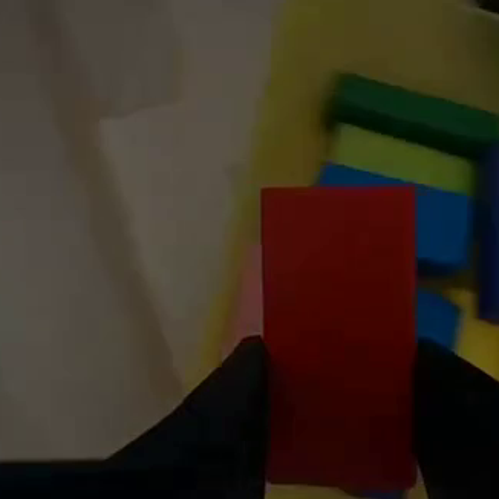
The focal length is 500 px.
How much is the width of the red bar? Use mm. around 28 millimeters
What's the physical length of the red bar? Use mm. around 57 millimeters
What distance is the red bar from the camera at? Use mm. around 93 millimeters
